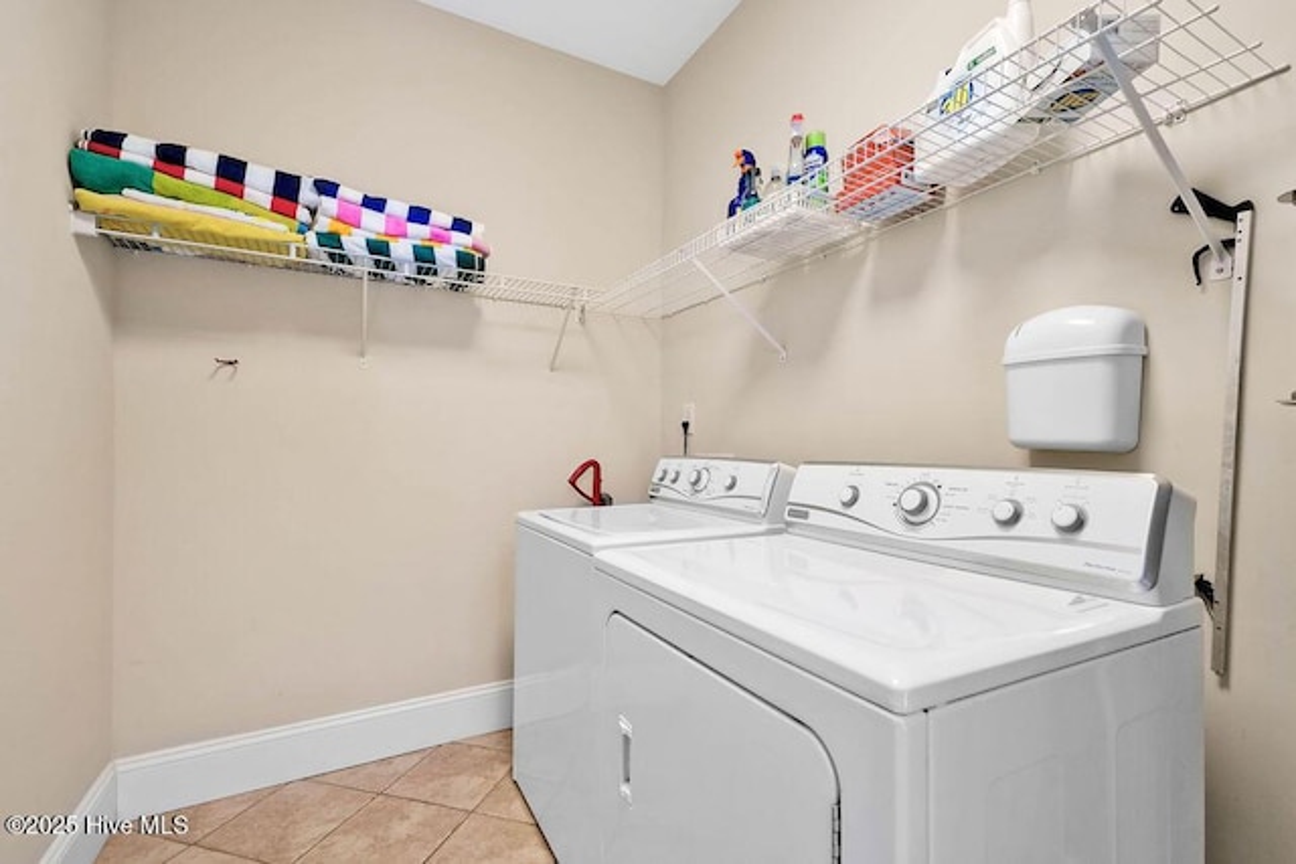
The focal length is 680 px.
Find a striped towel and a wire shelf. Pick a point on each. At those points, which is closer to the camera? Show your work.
Striped towel: at (211, 170), depth ≈ 163.0 cm
Wire shelf: at (337, 268), depth ≈ 183.1 cm
Comparison: 163.0 < 183.1
Closer: striped towel
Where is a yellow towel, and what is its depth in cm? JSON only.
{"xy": [183, 225], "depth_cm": 156.4}
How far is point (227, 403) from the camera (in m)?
1.77
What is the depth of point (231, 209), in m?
1.66
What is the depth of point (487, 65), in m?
2.13
